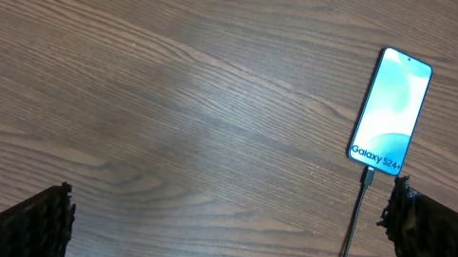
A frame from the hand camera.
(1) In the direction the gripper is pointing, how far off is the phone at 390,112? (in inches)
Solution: It's 11.0 inches.
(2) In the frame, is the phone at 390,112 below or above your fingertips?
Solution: In the frame, the phone at 390,112 is above the fingertips.
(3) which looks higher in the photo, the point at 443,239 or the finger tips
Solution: The finger tips are higher in the photo.
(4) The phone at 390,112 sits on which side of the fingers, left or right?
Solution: For the phone at 390,112, it's right.
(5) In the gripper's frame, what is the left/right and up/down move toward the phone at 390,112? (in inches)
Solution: Shift 8.6 inches to the right and 4.8 inches down.
